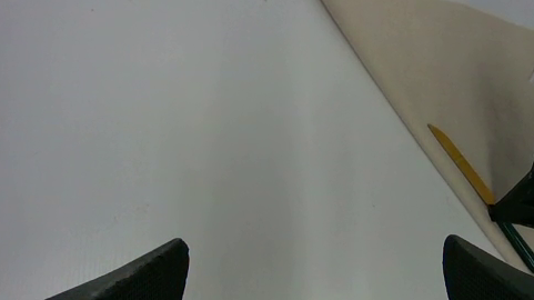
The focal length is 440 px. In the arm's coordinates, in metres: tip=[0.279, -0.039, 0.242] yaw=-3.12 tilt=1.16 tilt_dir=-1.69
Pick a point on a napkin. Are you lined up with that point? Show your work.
Napkin: pixel (421, 42)
Spot straight below the gripper: (229, 278)
Error right in the picture ≈ 0.200 m
Error up in the picture ≈ 0.260 m
Picture right, in the arm's axes = (cos(yaw), sin(yaw)) = (cos(-3.12), sin(-3.12)) = (-1.000, -0.022)
Picture up, in the arm's axes = (-sin(yaw), cos(yaw)) = (0.022, -1.000)
Move = error right × picture right + error up × picture up = 0.200 × (-1.000, -0.022) + 0.260 × (0.022, -1.000) = (-0.194, -0.264) m
New position = tip + move = (0.279, -0.039) + (-0.194, -0.264) = (0.085, -0.303) m
Distance to move = √((-0.194)² + (-0.264)²) = 0.328 m
Lined up (within 0.02 m)? 0.328 ≥ 0.02, so no
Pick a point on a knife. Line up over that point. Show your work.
Knife: pixel (460, 159)
Spot straight below the gripper: (229, 278)
Error right in the picture ≈ 0.237 m
Error up in the picture ≈ 0.126 m
Picture right, in the arm's axes = (cos(yaw), sin(yaw)) = (cos(-3.12), sin(-3.12)) = (-1.000, -0.022)
Picture up, in the arm's axes = (-sin(yaw), cos(yaw)) = (0.022, -1.000)
Move = error right × picture right + error up × picture up = 0.237 × (-1.000, -0.022) + 0.126 × (0.022, -1.000) = (-0.234, -0.131) m
New position = tip + move = (0.279, -0.039) + (-0.234, -0.131) = (0.045, -0.170) m
Distance to move = √((-0.234)² + (-0.131)²) = 0.268 m
Lined up already (within 0.02 m)? 0.268 ≥ 0.02, so no
